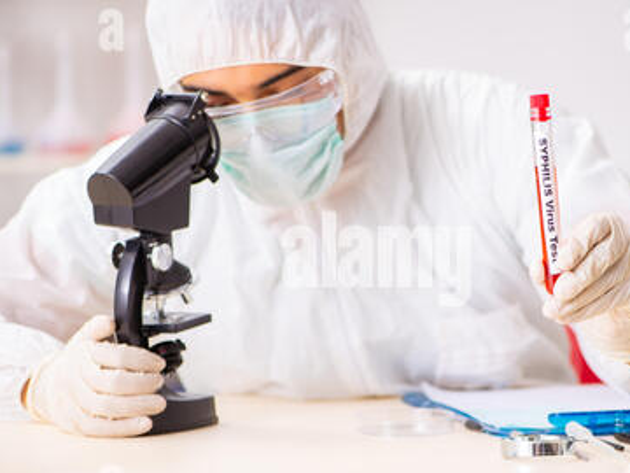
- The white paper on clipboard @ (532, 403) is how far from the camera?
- 1.223 metres
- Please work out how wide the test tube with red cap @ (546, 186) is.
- 0.015 metres
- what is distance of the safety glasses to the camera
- 1.307 metres
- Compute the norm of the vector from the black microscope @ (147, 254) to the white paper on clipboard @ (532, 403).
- 0.374 metres
